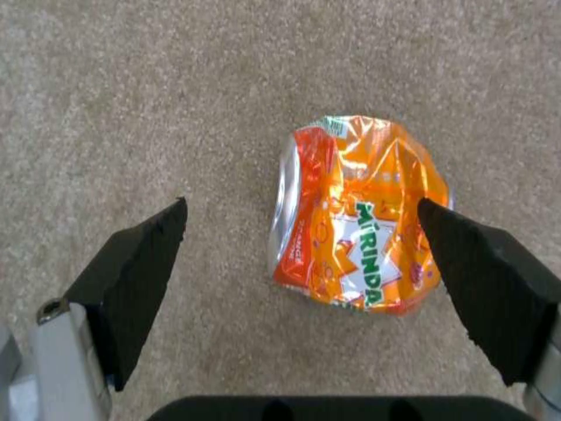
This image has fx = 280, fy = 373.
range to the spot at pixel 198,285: 0.23 metres
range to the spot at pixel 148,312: 0.09 metres
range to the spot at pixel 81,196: 0.25 metres
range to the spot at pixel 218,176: 0.24 metres
